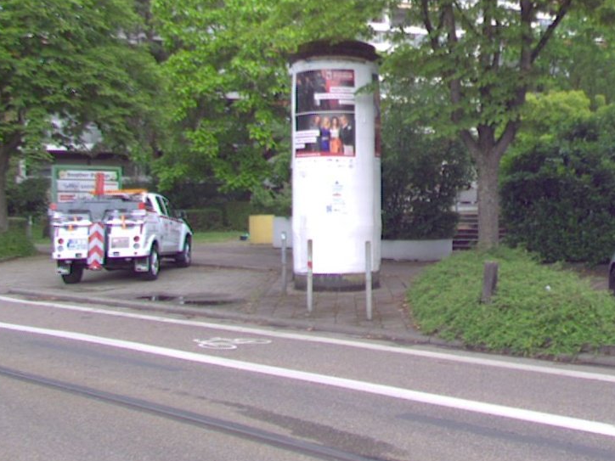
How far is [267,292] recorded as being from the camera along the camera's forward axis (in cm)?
1545

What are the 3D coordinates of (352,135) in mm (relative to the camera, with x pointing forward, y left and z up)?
(14362, -766, 1555)

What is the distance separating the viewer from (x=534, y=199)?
56.3 feet

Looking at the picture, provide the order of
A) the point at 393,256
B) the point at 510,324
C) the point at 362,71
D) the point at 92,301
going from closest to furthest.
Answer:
the point at 510,324 → the point at 362,71 → the point at 92,301 → the point at 393,256

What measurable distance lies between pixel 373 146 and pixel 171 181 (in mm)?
23410

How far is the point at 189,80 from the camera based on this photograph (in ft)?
117

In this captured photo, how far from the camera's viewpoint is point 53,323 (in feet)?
42.5

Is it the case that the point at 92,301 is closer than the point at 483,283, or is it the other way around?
the point at 483,283

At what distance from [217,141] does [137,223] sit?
22.5 m

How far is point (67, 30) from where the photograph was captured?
78.2 feet

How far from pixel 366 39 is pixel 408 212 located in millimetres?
5521

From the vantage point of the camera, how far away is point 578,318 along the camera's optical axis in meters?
8.72

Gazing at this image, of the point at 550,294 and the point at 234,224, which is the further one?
the point at 234,224

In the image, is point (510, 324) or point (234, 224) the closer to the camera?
point (510, 324)

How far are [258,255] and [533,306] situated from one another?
17.2m

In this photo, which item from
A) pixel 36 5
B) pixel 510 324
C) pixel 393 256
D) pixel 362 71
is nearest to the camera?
pixel 510 324

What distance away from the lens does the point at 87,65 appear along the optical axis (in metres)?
25.1

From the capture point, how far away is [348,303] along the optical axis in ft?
44.5

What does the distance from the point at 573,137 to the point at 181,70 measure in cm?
2061

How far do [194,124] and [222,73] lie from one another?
3699mm

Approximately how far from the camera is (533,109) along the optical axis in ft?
41.4

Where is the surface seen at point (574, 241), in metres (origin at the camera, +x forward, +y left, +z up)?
(16.39, -5.33, -0.23)

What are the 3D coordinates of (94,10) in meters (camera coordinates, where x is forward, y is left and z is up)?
(27.17, 6.31, 6.52)
